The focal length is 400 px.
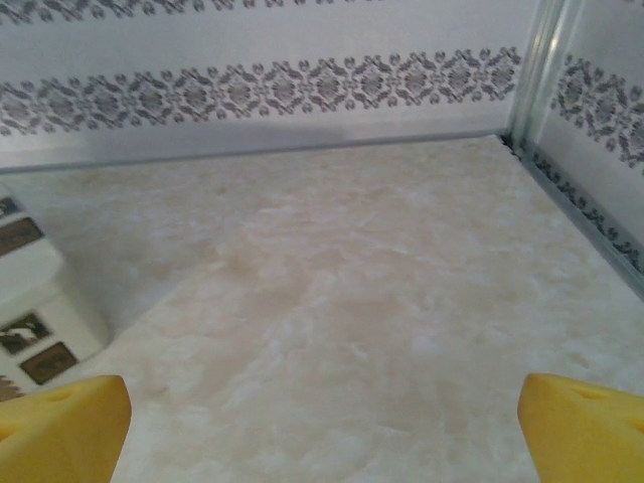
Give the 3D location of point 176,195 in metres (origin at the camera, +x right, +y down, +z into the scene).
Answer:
(-0.175, -0.060, 0.474)

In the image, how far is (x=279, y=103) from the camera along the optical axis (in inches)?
21.42

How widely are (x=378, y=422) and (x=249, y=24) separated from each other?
1.525 ft

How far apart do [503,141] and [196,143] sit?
45.4 cm

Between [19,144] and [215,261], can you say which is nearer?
[215,261]

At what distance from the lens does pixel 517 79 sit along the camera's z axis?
0.54m

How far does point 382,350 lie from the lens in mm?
298

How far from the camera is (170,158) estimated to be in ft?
1.89

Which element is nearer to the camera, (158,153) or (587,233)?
(587,233)

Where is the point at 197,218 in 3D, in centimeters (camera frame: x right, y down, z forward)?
(-13.7, -3.0, 43.6)

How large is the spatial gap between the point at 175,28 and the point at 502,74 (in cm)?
43.2

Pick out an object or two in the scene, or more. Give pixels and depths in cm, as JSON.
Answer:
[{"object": "white box", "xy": [40, 302], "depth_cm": 25.6}, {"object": "pale table", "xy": [352, 282], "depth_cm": 35.3}]

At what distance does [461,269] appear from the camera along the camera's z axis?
1.177 ft

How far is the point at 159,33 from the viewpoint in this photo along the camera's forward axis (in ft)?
1.58

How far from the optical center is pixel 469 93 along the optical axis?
1.807 ft

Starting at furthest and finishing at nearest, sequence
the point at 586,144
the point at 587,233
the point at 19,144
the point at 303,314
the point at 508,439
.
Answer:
the point at 19,144, the point at 586,144, the point at 587,233, the point at 303,314, the point at 508,439

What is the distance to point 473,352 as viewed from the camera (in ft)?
0.96

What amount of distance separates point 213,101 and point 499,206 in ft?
1.27
